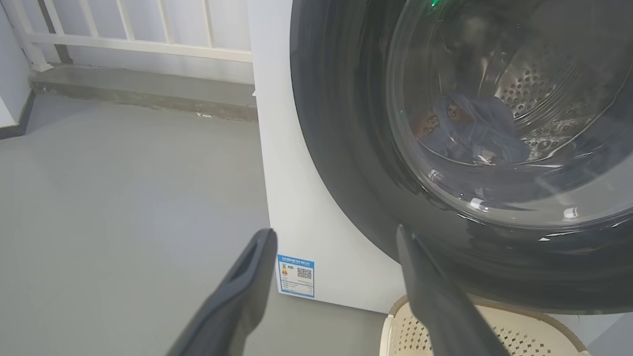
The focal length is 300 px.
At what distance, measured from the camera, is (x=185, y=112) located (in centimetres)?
128.8

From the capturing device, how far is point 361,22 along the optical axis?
0.281 m

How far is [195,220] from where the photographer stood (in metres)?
0.806

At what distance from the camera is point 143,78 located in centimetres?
131.0

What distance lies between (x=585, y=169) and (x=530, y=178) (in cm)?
6.2

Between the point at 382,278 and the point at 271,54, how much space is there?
1.224ft

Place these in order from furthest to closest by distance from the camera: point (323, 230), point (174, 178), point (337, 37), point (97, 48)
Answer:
1. point (97, 48)
2. point (174, 178)
3. point (323, 230)
4. point (337, 37)

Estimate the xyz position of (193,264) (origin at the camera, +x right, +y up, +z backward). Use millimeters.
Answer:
(-268, -192, -690)

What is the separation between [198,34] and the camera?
1.115 meters

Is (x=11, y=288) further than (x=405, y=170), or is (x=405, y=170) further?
(x=11, y=288)

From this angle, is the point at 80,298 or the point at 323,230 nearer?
the point at 323,230

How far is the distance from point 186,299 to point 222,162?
1.658 feet

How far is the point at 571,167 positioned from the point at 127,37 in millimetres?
1418

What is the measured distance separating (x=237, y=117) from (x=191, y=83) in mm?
255

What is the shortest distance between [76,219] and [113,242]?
156 mm

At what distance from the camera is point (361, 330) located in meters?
0.545

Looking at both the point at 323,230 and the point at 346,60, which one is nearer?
the point at 346,60

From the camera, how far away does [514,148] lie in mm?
406

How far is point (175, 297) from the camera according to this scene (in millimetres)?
622

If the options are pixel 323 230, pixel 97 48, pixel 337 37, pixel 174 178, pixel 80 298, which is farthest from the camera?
pixel 97 48

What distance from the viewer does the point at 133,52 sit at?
1.277m

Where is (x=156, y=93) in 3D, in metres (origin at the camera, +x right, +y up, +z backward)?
(-0.613, 0.328, -1.224)

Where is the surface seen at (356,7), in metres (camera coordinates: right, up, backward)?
(0.037, 0.155, -0.273)
